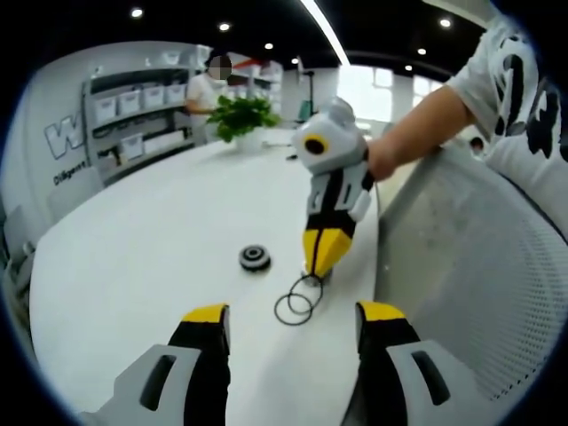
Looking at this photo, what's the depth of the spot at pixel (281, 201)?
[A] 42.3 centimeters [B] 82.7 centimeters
[A]
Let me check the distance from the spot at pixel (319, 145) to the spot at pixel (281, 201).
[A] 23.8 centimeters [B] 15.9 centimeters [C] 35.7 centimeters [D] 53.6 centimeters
[A]
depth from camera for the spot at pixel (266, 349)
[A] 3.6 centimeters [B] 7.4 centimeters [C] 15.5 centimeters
[C]
